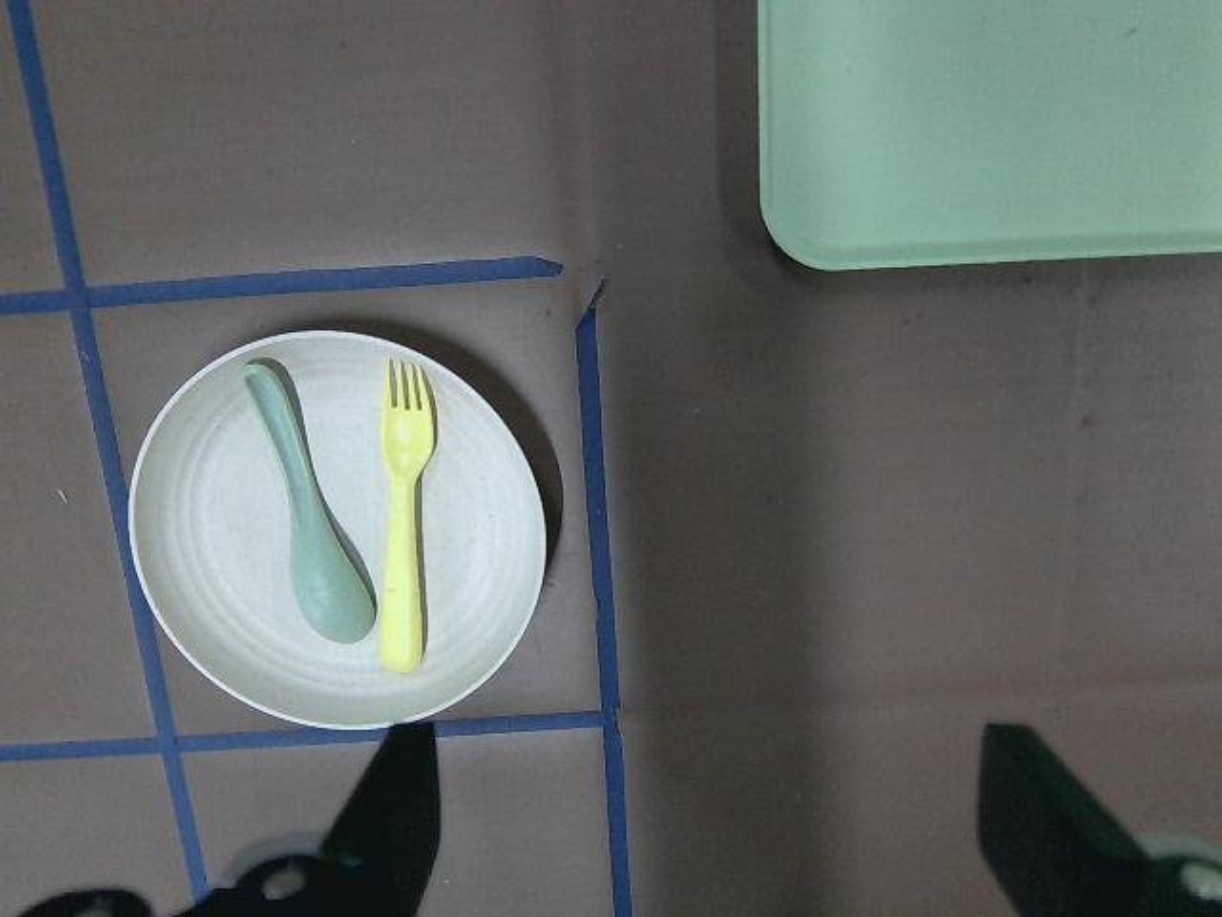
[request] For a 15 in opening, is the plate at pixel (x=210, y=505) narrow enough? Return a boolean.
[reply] True
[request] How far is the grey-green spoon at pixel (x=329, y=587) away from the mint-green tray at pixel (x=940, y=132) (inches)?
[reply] 14.5 in
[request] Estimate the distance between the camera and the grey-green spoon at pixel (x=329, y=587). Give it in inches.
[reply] 17.7 in
